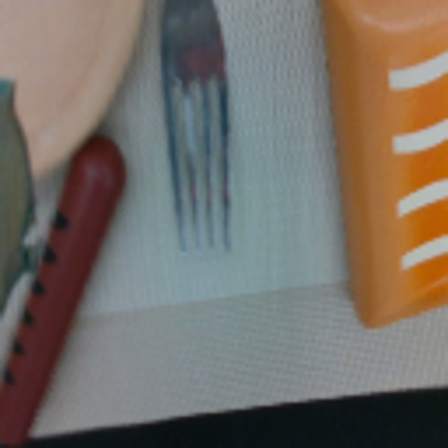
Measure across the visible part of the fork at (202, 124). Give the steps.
Actual size ≈ 2.3 cm
Endpoints: (171, 126), (227, 124)
Size in pixels = √((227 − 171)² + (126 − 124)²) = 56 px
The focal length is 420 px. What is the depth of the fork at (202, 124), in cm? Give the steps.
Distance = focal length × actual size / size in pixels = 420 × 2.3 / 56 = 17.2 cm
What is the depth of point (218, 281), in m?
0.197
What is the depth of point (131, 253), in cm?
19.4
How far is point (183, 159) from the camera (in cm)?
18.2
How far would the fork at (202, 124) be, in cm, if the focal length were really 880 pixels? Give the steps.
Distance = focal length × actual size / size in pixels = 880 × 2.3 / 56 = 36.1 cm
